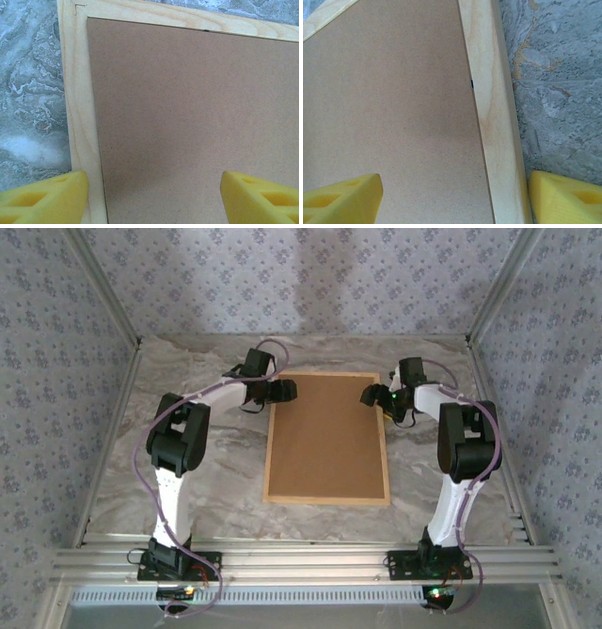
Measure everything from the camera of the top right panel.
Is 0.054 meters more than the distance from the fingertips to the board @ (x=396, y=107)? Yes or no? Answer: No.
